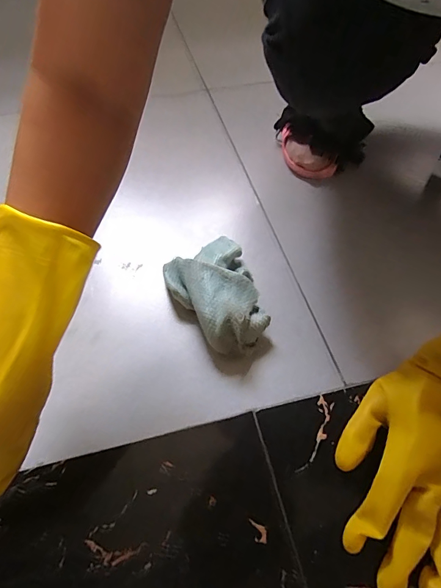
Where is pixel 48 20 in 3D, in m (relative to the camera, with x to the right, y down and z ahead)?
(-0.107, -0.170, 0.241)

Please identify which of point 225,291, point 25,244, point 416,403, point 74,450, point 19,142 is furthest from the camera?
point 225,291

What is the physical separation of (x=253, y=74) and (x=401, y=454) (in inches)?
26.90

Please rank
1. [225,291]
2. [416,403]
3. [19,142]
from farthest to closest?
1. [225,291]
2. [416,403]
3. [19,142]

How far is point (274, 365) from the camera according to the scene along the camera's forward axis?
383mm

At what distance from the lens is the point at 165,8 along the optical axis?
254mm

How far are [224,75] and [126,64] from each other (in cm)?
52.2

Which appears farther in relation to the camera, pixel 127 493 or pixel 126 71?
pixel 127 493

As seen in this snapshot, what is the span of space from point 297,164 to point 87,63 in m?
0.356

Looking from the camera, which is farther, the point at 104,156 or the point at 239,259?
the point at 239,259

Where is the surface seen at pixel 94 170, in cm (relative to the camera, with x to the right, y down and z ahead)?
(-9.0, -8.8, 27.9)

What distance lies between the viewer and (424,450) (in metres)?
0.283

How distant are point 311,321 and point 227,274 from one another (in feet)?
0.338

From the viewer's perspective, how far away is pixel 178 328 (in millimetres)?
407

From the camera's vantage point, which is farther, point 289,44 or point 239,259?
point 239,259

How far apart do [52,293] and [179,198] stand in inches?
12.68

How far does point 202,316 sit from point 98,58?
22.1cm

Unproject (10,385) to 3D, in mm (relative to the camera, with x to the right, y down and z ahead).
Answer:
(-125, 55, 232)

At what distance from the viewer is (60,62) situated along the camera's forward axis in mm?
251

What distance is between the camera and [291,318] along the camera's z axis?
0.413 metres

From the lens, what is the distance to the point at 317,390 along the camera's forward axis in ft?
1.202

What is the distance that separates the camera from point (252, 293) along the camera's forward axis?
40.3cm

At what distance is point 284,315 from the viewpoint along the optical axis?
0.414 m
